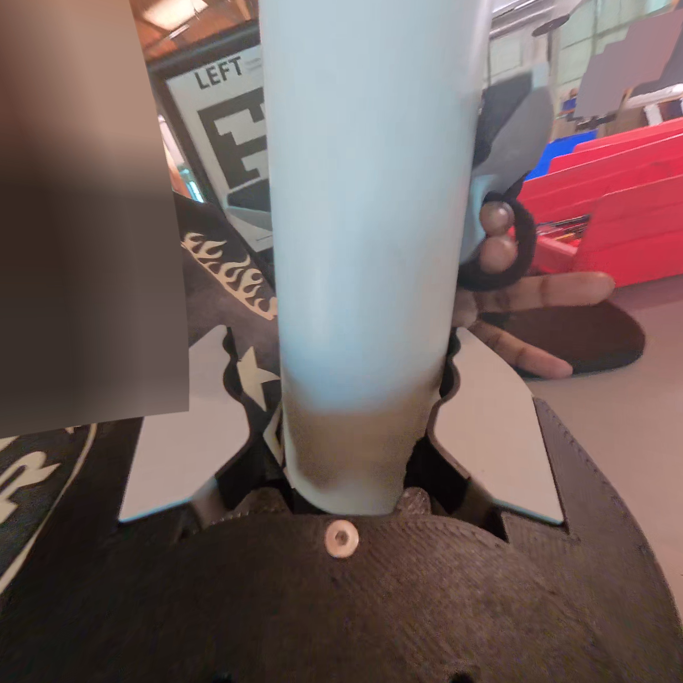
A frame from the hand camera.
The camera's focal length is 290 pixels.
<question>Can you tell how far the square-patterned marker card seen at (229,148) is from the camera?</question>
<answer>Approximately 0.458 meters.</answer>
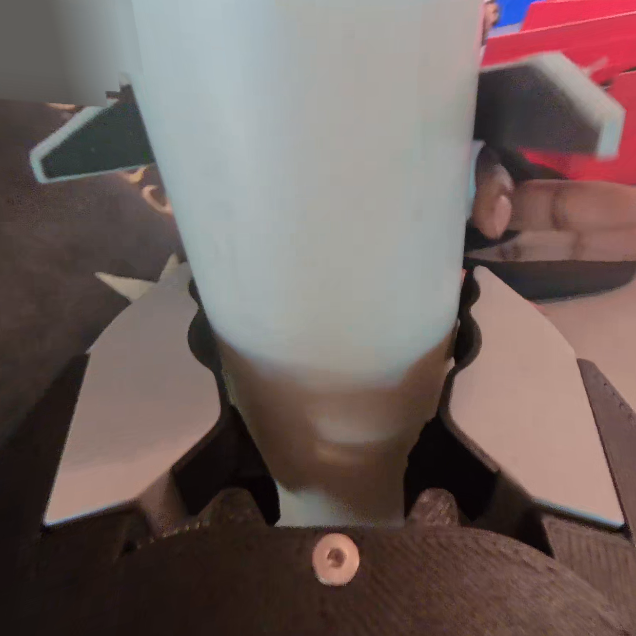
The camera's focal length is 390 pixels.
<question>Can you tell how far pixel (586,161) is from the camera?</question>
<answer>Approximately 0.309 meters.</answer>
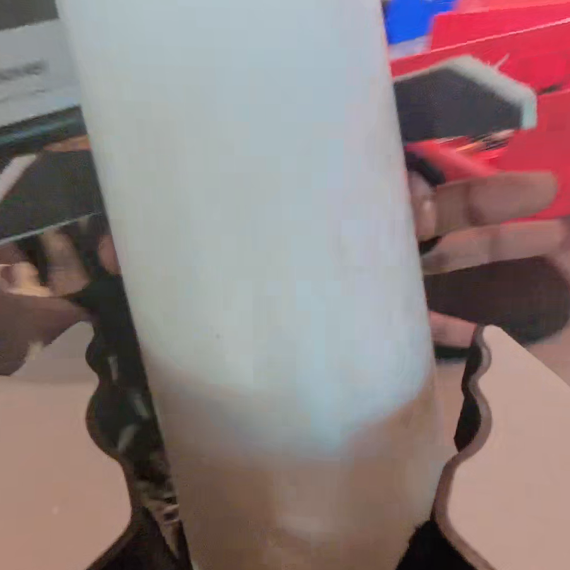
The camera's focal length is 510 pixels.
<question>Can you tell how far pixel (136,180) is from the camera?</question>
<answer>Approximately 0.101 meters.</answer>
